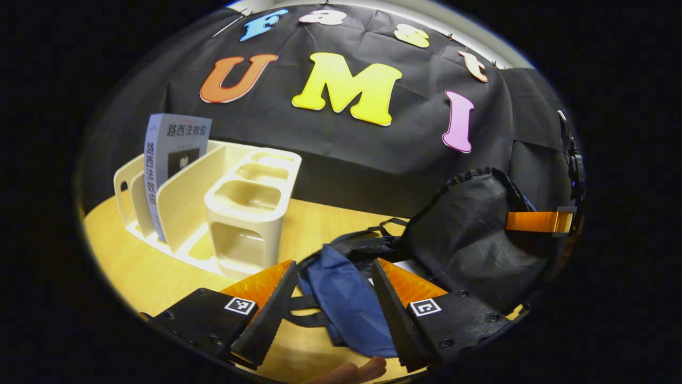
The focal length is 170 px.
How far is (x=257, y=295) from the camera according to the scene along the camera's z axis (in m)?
0.076

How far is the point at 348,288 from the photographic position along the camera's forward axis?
21.6 centimetres

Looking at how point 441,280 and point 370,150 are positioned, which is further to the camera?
point 370,150

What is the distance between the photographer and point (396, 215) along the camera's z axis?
0.620 metres

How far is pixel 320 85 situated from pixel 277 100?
15.7 centimetres

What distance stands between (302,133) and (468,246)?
546mm

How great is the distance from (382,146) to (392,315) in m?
0.533

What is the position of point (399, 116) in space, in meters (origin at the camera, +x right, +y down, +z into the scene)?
(0.205, -0.301, 0.492)

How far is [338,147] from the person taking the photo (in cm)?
52.4

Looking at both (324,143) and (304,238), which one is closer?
(304,238)

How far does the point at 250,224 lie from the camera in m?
0.142

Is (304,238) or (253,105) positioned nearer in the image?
(304,238)

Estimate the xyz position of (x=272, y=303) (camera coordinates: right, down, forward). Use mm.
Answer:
(-38, 70, 70)

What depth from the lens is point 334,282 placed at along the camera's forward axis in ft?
0.725

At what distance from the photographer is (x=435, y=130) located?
484mm

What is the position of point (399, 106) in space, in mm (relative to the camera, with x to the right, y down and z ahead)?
(207, -345, 483)

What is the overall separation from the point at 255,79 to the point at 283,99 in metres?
0.168

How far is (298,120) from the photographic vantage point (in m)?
0.487

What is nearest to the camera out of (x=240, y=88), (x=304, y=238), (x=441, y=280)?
(x=441, y=280)

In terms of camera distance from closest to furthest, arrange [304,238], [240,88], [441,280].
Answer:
[441,280] < [304,238] < [240,88]

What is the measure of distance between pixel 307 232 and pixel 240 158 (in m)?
0.243

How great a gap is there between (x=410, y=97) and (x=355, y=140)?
0.919 feet

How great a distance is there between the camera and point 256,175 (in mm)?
262
